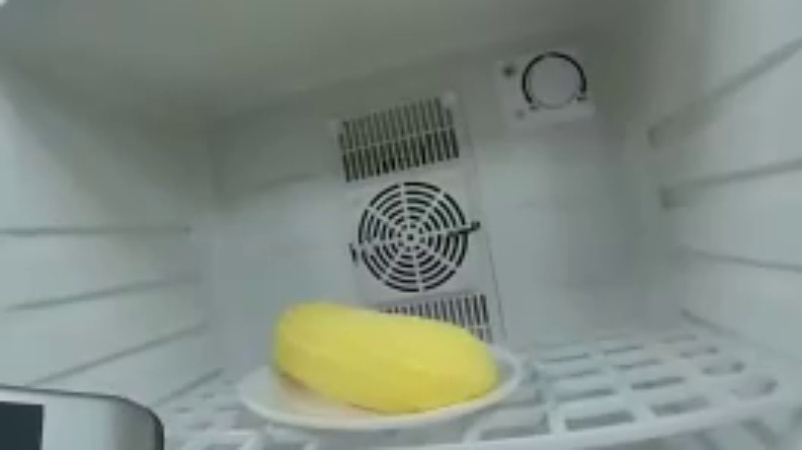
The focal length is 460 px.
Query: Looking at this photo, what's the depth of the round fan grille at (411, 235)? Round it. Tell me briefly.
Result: Around 0.34 metres.
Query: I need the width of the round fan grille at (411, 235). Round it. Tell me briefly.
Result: 0.08 metres, roughly.
